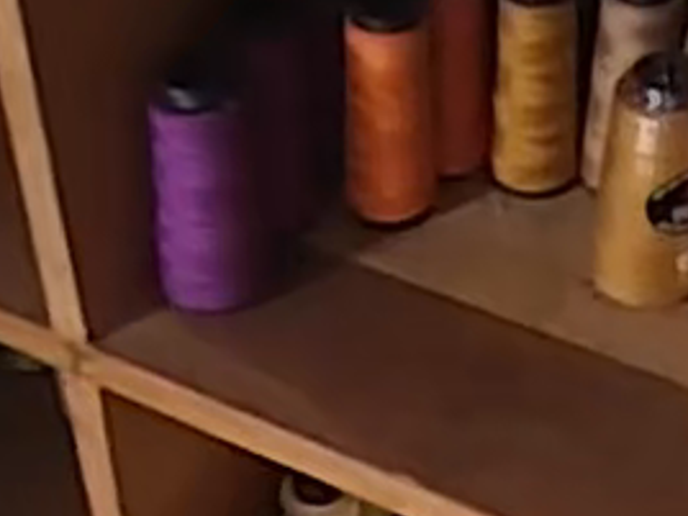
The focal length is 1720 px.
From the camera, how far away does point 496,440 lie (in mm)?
710

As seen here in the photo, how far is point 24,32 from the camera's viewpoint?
653 mm

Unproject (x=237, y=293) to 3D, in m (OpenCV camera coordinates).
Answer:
(-0.047, 0.016, 0.760)

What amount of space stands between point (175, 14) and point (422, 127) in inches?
5.57

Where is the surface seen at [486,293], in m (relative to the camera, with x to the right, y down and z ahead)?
(0.065, 0.016, 0.782)

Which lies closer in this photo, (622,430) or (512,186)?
(622,430)

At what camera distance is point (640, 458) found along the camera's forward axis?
2.261ft

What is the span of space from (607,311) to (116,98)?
0.232 meters

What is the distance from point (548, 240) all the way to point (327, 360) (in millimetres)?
121

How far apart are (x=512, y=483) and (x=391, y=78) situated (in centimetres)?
18.7

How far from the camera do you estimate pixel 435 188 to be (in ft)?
2.653

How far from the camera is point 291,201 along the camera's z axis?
2.576 feet

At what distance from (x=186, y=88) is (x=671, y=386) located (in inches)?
9.34

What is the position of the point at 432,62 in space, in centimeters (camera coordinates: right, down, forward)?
(4.0, -8.7, 77.2)

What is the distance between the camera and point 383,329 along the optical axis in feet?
2.540

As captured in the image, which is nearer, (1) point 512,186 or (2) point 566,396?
(2) point 566,396

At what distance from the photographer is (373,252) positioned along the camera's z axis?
2.642 ft

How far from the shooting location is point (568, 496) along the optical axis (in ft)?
2.228

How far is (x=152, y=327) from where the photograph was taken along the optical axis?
0.757 meters

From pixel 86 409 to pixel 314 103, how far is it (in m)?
0.175
